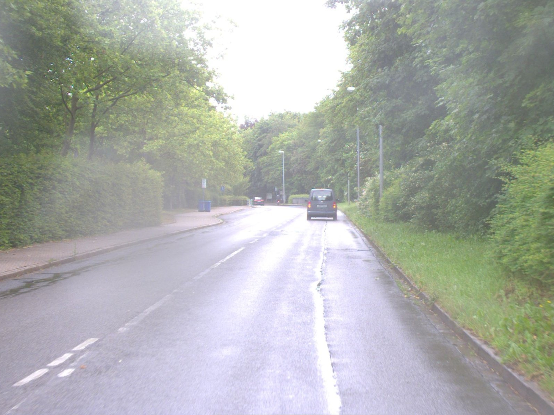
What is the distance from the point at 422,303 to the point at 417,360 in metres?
5.18

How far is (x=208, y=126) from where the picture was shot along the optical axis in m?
66.2

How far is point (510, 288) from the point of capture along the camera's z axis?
565 inches

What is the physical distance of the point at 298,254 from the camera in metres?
27.5

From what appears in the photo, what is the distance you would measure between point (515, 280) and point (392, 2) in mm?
18184

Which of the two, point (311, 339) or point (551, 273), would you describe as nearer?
point (311, 339)

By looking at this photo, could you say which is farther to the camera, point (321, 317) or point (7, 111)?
point (7, 111)

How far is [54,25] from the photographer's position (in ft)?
85.3

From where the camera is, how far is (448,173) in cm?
2580

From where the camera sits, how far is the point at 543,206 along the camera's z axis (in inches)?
512

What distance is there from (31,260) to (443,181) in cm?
995

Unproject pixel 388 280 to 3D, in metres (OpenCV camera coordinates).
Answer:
(1.88, 1.23, 19.98)

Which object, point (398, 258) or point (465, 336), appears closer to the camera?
point (465, 336)

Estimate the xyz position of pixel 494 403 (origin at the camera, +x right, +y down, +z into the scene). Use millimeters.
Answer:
(1554, 1391, 8447)

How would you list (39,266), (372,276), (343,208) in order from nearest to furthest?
(372,276)
(39,266)
(343,208)

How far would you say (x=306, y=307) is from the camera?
594 inches

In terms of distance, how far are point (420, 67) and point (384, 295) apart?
16090 millimetres

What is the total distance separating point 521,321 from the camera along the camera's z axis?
11100mm

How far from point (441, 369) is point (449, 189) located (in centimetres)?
1890

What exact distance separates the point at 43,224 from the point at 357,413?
81.5 ft

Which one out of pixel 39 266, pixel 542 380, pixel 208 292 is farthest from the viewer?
pixel 39 266

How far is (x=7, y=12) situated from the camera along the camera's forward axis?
1088 inches

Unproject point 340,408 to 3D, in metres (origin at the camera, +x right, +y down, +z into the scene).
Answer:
(0.44, 1.38, 8.20)
